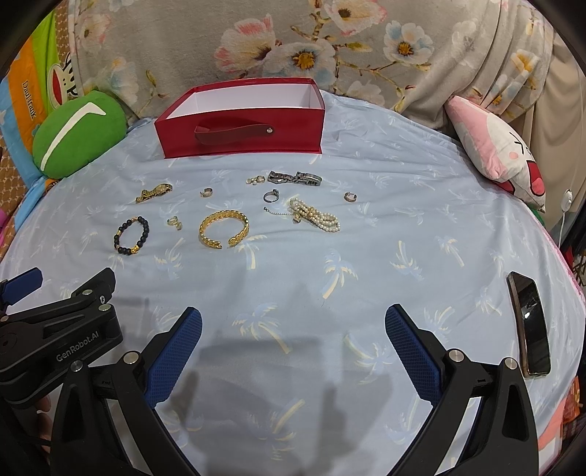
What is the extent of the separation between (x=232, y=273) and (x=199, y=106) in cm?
55.2

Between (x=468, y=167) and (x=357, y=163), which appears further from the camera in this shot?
(x=468, y=167)

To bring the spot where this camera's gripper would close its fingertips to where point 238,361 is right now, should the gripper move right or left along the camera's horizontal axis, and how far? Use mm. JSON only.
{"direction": "left", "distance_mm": 46}

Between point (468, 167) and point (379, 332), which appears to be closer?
point (379, 332)

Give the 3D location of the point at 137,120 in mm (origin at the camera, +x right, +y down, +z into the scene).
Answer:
(-548, -440, 563)

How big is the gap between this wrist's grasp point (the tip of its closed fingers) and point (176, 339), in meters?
0.071

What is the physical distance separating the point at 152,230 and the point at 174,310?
130 mm

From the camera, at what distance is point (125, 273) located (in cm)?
20.9

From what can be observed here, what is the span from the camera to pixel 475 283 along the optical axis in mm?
219

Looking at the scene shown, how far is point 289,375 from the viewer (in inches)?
6.19

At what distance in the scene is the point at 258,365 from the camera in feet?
0.528

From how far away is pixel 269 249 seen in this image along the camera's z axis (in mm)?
243

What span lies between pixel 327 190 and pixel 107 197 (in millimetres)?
400

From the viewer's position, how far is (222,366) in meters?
0.158

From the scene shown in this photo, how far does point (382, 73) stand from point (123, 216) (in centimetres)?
75.2

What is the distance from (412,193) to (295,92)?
409 mm

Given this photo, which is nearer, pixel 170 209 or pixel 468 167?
pixel 170 209

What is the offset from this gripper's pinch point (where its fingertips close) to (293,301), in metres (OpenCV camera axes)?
(-0.002, 0.014, 0.074)

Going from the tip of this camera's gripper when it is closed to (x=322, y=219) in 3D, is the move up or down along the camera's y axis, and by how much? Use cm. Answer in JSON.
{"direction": "up", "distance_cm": 6.9}

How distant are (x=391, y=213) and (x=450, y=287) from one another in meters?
0.133

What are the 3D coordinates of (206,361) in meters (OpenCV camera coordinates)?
(-0.072, 0.094, 0.159)

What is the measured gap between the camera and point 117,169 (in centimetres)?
37.7

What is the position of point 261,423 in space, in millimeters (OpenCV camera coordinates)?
(-24, 131, 129)

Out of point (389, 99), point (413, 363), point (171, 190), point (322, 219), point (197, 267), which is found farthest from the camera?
point (389, 99)

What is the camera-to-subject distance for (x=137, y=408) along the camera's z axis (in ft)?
0.131

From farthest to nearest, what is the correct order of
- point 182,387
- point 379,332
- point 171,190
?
point 171,190 → point 379,332 → point 182,387

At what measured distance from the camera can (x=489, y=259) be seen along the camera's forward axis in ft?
0.812
